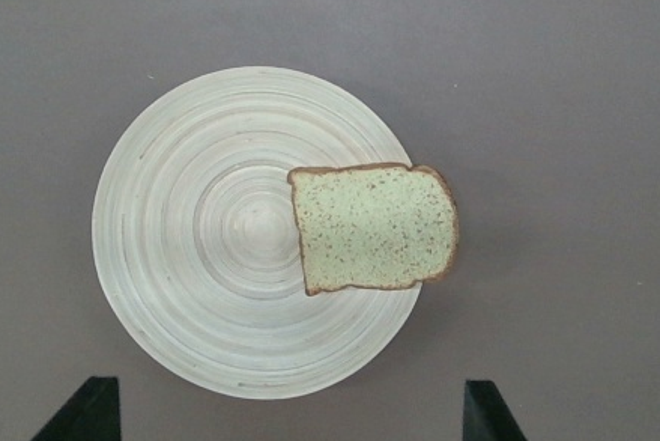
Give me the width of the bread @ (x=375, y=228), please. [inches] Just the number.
5.5
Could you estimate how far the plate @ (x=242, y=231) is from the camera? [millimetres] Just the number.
547
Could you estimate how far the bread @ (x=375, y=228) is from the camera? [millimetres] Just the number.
503
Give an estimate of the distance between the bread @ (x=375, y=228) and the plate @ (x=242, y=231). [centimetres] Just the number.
12.9
